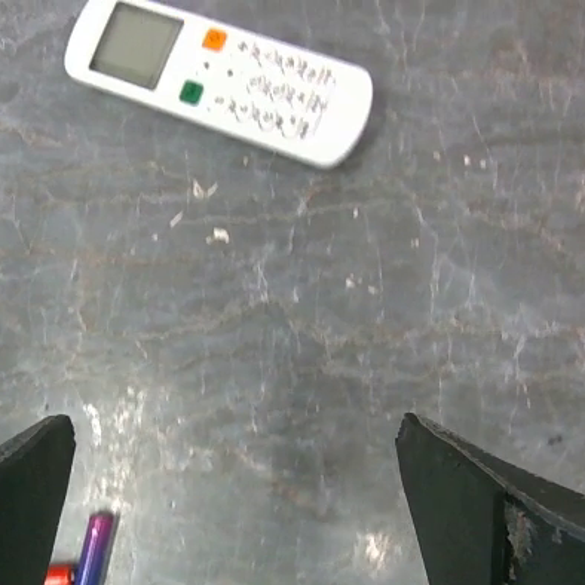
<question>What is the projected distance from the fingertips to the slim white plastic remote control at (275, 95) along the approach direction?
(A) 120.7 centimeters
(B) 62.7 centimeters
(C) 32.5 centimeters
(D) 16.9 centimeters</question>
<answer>(D)</answer>
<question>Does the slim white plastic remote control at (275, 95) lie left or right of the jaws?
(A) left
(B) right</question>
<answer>(B)</answer>
